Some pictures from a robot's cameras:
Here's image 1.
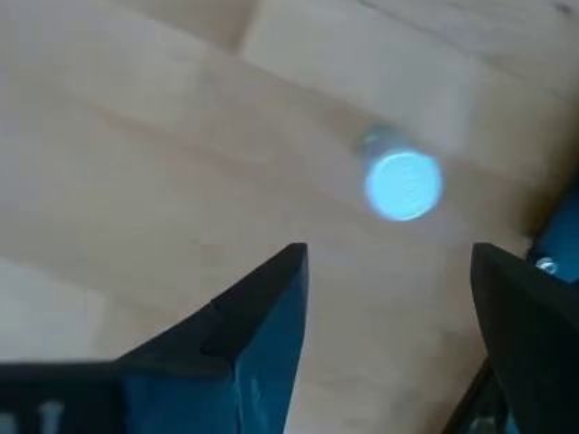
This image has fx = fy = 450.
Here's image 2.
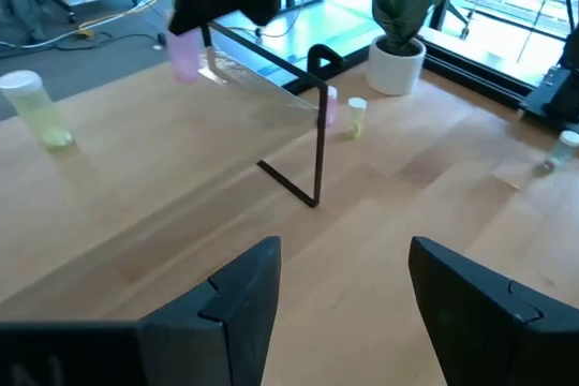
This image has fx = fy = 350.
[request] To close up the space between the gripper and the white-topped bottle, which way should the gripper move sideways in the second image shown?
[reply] left
